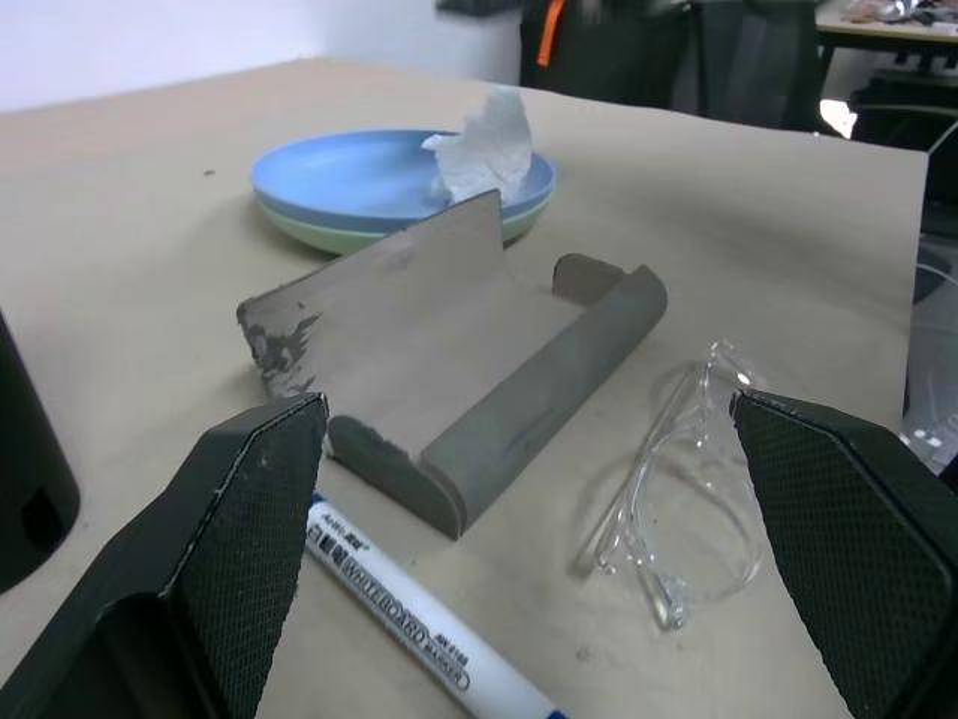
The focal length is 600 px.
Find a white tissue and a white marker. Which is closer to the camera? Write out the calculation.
White tissue: pixel (487, 158), depth ≈ 34.7 cm
White marker: pixel (467, 665), depth ≈ 12.9 cm
Compare the depths: 12.9 < 34.7
Closer to the camera: white marker
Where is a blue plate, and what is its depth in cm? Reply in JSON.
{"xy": [364, 180], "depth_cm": 39.7}
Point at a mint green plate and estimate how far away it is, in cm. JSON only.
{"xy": [324, 238], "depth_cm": 30.6}
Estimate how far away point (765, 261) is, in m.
0.333
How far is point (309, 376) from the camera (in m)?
0.208
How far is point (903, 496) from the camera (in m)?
0.064
